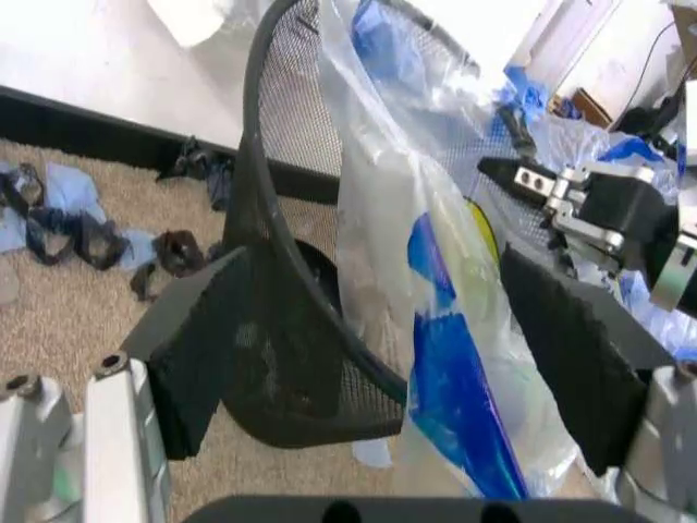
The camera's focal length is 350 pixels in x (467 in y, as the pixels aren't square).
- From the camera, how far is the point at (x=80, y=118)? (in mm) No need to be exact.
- I'd estimate 422 mm.
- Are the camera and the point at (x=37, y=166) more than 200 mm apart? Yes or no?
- yes
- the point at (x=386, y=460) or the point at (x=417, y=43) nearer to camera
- The point at (x=417, y=43) is closest.
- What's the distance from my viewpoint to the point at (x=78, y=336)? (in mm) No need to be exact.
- Somewhere near 343 mm.
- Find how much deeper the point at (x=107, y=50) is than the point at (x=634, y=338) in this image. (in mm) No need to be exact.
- 313 mm more distance.
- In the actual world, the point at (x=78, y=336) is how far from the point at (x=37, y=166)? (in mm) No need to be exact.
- My estimate is 175 mm.
